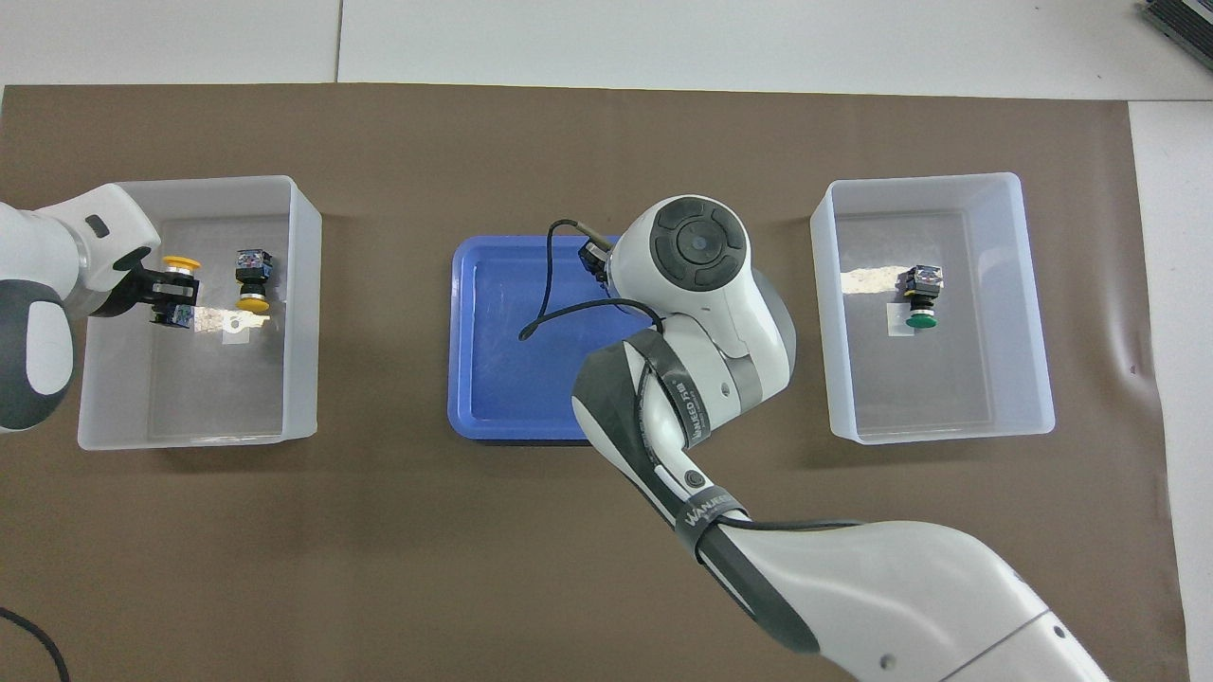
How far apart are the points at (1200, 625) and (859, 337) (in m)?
0.564
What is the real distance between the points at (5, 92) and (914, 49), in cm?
131.3
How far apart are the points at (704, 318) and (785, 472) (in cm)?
45.2
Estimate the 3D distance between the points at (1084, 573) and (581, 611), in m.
0.658
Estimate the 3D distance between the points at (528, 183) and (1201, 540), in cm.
101.4
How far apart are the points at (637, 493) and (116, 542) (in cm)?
67.2
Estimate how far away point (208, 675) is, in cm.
80.9
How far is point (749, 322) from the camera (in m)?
0.481
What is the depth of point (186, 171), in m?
0.912
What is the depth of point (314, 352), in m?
0.846
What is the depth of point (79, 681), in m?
0.809
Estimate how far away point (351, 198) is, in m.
0.896
